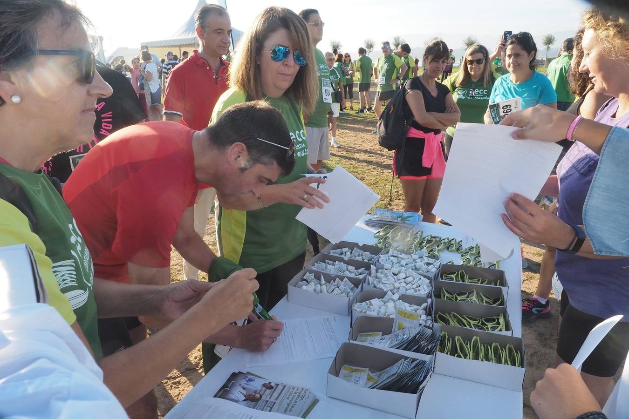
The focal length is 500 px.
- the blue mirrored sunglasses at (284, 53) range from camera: 1.71 meters
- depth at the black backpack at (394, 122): 2.76 meters
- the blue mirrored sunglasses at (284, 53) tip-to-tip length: 0.14 meters
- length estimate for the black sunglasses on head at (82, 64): 0.12 meters
